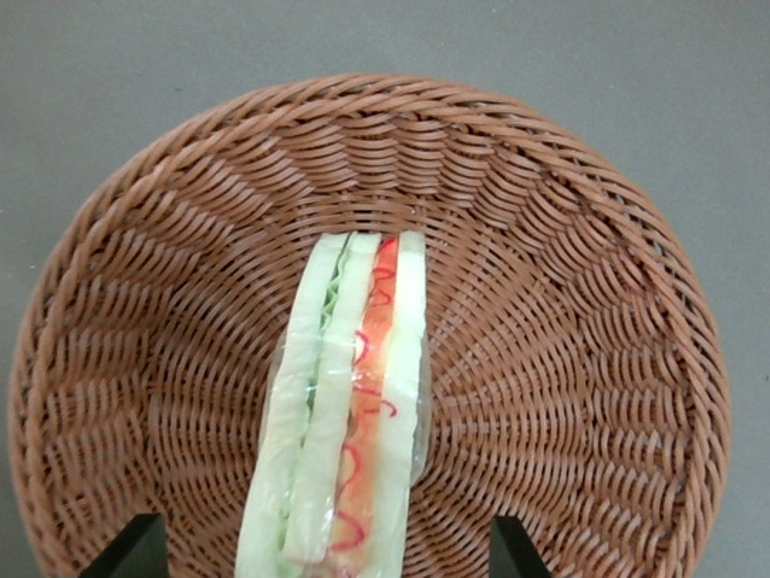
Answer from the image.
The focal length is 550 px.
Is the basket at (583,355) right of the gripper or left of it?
Pretty sure it's right.

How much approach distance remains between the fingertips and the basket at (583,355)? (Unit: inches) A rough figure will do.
Around 4 inches forward.

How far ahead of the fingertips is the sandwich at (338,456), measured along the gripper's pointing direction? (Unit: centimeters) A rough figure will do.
Looks like 1 centimeter.

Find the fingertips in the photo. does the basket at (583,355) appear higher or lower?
The basket at (583,355) is higher in the photo.

